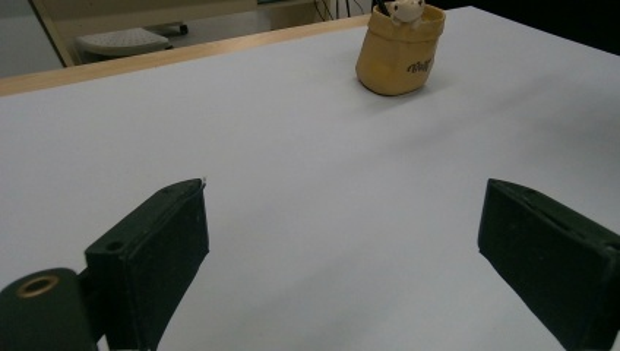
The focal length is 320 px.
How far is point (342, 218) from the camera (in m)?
0.222
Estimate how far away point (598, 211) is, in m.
0.239
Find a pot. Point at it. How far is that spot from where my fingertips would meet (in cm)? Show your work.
Where the fingertips would meet: pixel (337, 196), depth ≈ 11.4 cm
Pot: pixel (398, 56), depth ≈ 31.7 cm
Forward = object depth - fingertip depth = 31.7 - 11.4 = 20.3 cm
Right of the fingertips ≈ 7.9 cm
Down from the fingertips ≈ -12.7 cm
Total distance = √(forward² + right² + down²) = √(20.3² + 7.9² + (-12.7)²) = 25.2 cm
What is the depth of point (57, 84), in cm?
37.4
